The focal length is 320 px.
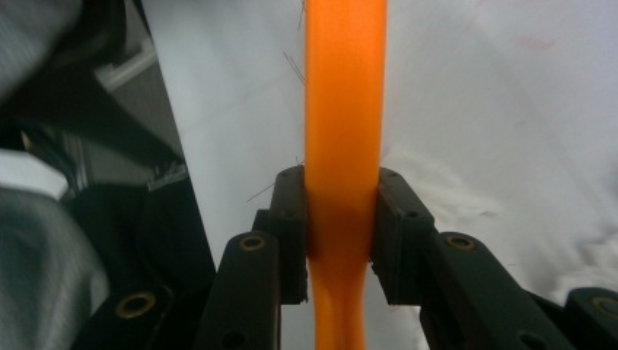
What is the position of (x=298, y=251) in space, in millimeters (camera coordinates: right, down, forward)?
(-3, 19, 77)

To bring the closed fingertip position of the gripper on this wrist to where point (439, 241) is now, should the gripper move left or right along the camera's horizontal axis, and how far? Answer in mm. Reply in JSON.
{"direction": "right", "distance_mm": 21}

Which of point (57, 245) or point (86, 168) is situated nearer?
point (57, 245)

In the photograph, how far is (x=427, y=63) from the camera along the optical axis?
18.5cm

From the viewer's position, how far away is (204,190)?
0.212 meters

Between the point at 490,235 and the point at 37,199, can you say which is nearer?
the point at 490,235

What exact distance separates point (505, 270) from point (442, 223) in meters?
0.105

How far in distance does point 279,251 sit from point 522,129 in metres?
0.153

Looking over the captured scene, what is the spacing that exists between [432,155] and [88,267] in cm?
28.2

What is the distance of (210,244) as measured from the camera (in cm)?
20.3

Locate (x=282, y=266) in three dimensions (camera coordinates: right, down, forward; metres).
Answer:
(-0.006, 0.022, 0.078)

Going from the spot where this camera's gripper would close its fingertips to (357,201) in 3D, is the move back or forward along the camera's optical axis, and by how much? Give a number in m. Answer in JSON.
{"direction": "back", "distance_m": 0.023}

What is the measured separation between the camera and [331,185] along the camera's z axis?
8.9cm

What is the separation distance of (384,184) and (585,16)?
0.164 metres

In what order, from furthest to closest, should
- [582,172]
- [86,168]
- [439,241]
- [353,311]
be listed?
[86,168]
[582,172]
[353,311]
[439,241]

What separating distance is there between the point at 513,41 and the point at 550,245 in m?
0.109

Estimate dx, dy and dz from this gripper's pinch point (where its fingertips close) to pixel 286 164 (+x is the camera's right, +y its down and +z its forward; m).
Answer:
(-0.023, -0.013, 0.086)

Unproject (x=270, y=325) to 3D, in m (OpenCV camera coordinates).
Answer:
(-0.006, 0.024, 0.049)

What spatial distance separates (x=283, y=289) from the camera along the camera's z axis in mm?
79

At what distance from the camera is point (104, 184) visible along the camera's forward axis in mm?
319

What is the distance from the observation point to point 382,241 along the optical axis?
86 mm

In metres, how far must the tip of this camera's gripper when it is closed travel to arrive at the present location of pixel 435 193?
0.080

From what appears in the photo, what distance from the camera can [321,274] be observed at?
0.095m

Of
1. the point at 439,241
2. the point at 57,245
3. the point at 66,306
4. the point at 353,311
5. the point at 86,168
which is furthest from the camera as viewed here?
the point at 86,168

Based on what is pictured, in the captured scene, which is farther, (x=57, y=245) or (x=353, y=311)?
(x=57, y=245)

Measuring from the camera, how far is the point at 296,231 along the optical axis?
7.6cm

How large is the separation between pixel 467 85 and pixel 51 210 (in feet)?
1.132
